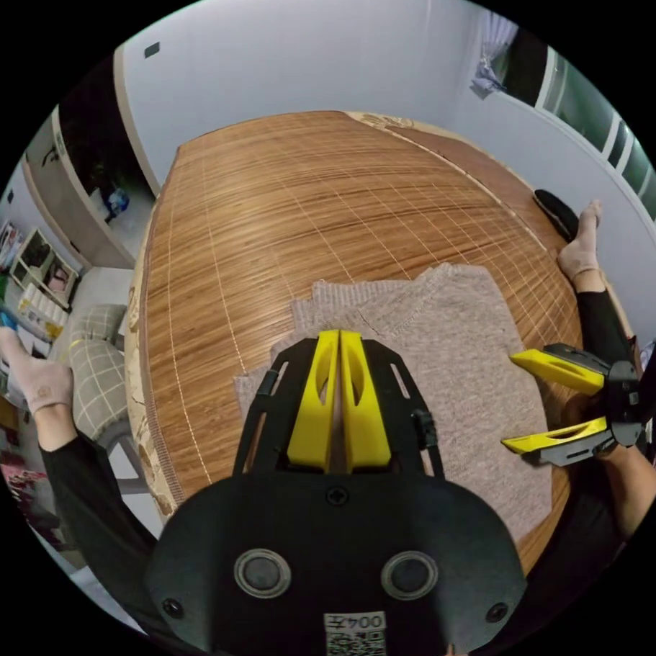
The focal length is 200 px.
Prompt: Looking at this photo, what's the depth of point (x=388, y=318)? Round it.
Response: 20 centimeters from the camera.

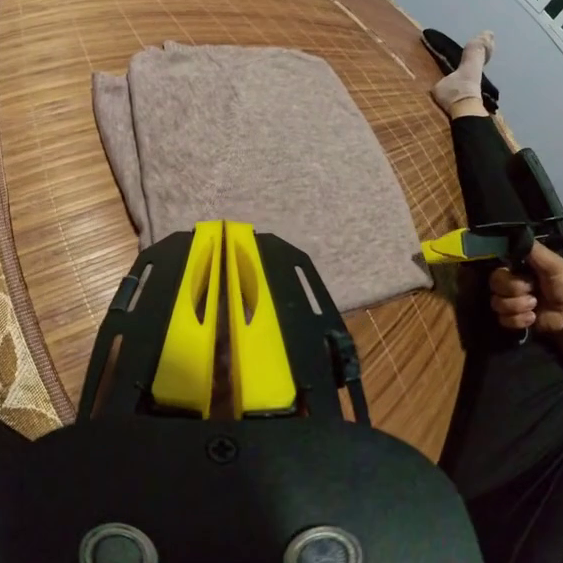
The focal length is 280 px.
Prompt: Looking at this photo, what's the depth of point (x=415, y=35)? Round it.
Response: 83 centimeters from the camera.

